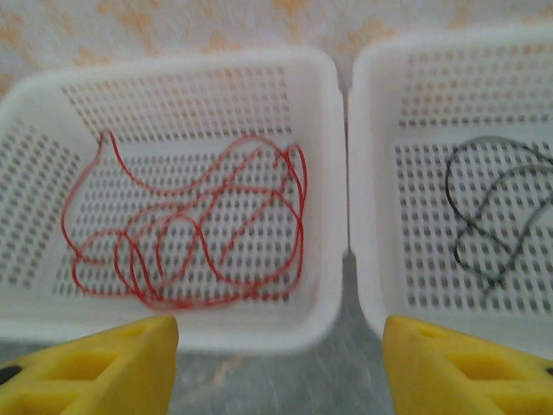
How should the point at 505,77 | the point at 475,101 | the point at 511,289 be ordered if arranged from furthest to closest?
the point at 475,101
the point at 505,77
the point at 511,289

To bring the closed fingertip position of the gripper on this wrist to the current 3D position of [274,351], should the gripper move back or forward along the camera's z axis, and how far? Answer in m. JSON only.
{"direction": "forward", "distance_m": 0.107}

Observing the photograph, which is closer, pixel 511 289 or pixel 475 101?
pixel 511 289

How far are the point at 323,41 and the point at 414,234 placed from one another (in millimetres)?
201

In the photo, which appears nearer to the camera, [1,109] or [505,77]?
[505,77]

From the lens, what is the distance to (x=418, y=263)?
30.5 cm

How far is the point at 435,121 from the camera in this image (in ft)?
1.16

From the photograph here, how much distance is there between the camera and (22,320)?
23.3 centimetres

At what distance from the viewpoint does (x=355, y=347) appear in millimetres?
286

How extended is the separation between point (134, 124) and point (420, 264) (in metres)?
0.35

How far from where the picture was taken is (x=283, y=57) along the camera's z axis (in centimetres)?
31.6

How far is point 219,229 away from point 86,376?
281 millimetres

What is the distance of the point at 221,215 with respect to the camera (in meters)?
0.36

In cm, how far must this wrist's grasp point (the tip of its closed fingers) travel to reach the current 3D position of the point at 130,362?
4.1

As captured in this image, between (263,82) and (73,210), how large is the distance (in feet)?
0.87

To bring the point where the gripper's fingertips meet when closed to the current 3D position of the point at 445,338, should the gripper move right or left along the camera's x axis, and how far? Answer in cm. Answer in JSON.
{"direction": "right", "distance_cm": 3.7}

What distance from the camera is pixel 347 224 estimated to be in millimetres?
230

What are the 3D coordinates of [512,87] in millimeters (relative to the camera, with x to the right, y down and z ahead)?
(220, -111, 317)

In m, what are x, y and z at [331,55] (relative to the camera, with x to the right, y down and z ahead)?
(0.050, -0.144, 0.326)

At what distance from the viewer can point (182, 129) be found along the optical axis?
397 mm

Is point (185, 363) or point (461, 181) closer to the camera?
point (185, 363)

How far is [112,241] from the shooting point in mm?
365

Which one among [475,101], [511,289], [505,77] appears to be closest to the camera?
[511,289]

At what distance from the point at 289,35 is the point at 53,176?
30.2 centimetres

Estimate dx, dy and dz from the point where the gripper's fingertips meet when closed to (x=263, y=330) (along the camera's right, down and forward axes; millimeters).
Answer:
(-11, 41, 111)

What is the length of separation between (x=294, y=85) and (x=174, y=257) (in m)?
0.21

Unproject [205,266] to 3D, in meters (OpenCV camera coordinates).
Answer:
(-0.074, 0.062, 0.336)
